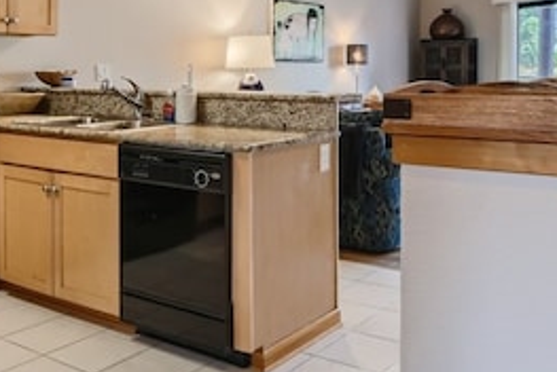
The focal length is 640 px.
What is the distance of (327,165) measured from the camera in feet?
9.40

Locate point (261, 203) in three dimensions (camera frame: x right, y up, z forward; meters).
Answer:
(-0.06, -0.06, 2.53)

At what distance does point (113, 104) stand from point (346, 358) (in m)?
1.96

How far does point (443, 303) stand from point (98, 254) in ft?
7.56

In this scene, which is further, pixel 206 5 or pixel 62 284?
pixel 206 5

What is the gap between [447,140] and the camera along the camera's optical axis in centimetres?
92

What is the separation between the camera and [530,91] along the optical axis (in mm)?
879

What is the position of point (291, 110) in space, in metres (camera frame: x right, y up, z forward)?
(0.06, 0.35, 2.91)

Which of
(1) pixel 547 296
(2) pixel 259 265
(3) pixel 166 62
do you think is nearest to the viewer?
(1) pixel 547 296

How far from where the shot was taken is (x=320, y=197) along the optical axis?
112 inches

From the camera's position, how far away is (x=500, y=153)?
0.87 meters

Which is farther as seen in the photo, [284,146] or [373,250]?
[373,250]

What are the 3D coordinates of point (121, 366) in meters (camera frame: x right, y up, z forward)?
(-0.62, -0.70, 2.71)

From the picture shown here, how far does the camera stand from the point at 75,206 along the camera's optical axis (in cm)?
307

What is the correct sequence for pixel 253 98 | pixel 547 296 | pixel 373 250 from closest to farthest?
pixel 547 296
pixel 253 98
pixel 373 250

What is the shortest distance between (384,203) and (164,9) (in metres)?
2.27

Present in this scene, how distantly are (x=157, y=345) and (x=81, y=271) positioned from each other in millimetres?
525

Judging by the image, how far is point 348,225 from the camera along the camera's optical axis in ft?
13.7

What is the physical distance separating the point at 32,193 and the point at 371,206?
1.97 meters

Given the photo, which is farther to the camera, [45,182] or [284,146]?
[45,182]

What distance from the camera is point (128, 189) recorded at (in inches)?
112

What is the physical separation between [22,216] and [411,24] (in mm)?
5835

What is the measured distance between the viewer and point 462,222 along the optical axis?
932mm
